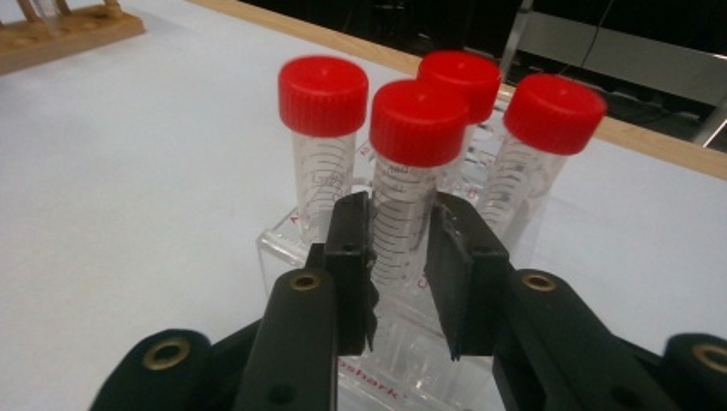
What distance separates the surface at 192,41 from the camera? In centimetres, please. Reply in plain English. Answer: About 39.5 cm.
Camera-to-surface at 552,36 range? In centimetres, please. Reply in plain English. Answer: Close to 141.8 cm.
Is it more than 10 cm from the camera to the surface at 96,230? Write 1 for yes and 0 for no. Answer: 1
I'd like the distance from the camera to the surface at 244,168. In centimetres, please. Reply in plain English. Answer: That's 25.3 cm.
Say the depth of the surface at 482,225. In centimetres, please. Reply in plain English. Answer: The depth is 8.1 cm.
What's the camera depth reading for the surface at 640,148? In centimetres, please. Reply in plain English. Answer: About 35.1 cm from the camera.
